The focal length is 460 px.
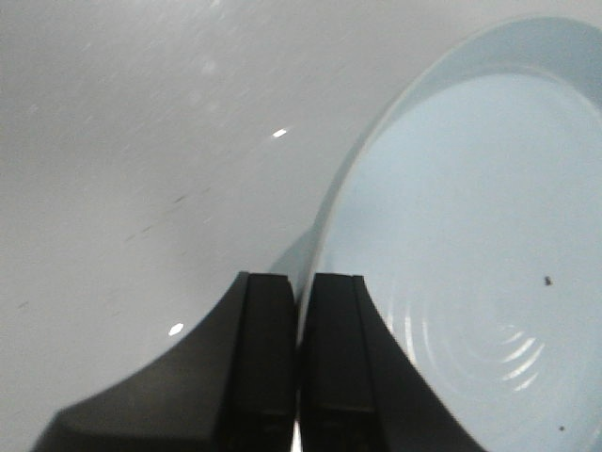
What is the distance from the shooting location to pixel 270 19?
20.9 centimetres

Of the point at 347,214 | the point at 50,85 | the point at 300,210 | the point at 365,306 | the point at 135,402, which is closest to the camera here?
the point at 135,402

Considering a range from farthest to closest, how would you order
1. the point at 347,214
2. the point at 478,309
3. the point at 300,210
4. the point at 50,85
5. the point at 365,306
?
the point at 300,210 → the point at 50,85 → the point at 478,309 → the point at 347,214 → the point at 365,306

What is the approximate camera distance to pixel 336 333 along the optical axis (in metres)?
0.090

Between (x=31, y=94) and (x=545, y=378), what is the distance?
231mm

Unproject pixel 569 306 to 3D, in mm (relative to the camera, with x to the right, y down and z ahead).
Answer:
(105, 40, 183)

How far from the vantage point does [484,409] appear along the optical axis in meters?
0.172

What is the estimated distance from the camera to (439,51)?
0.234m

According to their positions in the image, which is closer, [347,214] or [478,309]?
[347,214]

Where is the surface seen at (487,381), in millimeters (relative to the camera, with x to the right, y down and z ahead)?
(69, 65, 172)

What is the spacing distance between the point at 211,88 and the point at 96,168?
0.059 metres

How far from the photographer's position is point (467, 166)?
0.510ft

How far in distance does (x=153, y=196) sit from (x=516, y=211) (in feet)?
0.474

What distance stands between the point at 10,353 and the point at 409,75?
215mm

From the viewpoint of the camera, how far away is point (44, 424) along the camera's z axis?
0.622 ft

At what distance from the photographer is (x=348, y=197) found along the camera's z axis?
0.463 feet

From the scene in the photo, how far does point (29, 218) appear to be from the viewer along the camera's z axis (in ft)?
0.610

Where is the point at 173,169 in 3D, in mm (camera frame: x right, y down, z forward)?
(-56, -16, 201)

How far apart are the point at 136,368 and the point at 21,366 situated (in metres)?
0.044

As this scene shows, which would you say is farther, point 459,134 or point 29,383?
point 29,383

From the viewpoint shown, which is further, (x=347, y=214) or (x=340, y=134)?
(x=340, y=134)

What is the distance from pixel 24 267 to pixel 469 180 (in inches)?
6.82

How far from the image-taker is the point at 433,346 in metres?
0.160
